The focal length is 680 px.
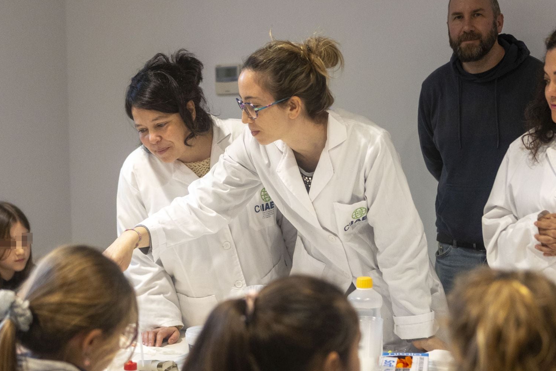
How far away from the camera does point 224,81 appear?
3.35 meters

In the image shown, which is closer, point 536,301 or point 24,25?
point 536,301

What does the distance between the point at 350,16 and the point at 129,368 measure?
6.49ft

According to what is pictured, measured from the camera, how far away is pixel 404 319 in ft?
6.63

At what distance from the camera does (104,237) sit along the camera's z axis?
374 centimetres

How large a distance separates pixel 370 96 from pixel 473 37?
2.01ft

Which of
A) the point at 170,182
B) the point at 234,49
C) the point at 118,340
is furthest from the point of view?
the point at 234,49

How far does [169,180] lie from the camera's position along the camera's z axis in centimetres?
251

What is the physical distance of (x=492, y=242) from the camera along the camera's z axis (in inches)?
81.3

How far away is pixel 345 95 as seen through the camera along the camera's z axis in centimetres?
312

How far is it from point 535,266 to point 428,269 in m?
0.31

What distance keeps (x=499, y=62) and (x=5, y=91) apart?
2315 millimetres

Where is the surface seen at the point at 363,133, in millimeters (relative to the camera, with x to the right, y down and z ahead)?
(274, -166, 2181)

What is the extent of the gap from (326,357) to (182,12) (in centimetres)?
263

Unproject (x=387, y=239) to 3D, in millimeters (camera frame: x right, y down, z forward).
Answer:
(336, 167, 2086)

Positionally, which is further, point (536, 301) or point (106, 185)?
point (106, 185)

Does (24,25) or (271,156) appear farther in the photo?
(24,25)

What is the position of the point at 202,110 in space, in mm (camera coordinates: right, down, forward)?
(-274, -272, 2484)

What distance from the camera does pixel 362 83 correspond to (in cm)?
307

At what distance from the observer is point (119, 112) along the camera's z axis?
3639 mm

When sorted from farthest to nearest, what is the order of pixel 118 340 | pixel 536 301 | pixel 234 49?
1. pixel 234 49
2. pixel 118 340
3. pixel 536 301

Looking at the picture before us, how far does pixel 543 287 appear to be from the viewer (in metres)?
1.00

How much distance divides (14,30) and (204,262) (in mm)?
1771
